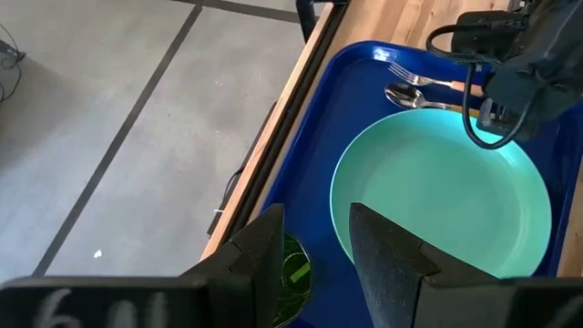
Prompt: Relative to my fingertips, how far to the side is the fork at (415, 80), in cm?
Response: right 18.3cm

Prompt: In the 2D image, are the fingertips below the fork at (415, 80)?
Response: yes

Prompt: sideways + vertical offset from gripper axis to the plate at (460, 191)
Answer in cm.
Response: right 21.5cm, down 11.2cm

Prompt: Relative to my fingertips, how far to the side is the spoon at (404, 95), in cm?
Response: right 15.5cm

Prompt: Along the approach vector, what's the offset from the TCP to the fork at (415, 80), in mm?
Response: 391mm

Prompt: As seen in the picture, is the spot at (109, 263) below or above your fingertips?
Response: below

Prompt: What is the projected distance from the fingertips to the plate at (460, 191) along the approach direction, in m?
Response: 0.265m

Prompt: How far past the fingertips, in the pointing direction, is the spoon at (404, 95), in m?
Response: 0.359m

